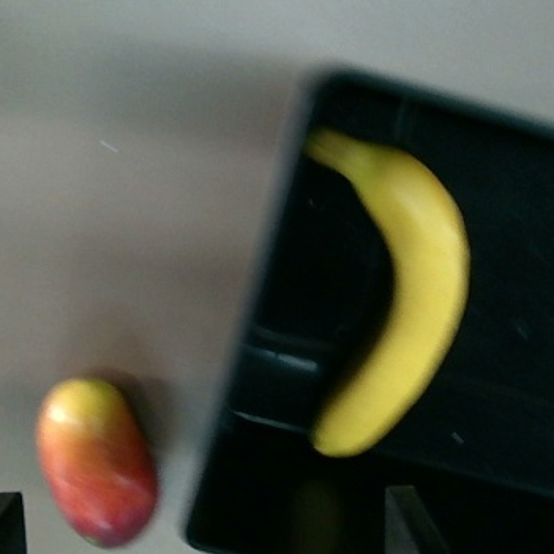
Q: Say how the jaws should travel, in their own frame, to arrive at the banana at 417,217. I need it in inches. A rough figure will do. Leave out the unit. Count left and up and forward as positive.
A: [-4, 3, 5]
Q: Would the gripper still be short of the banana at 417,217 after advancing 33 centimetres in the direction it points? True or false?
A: False
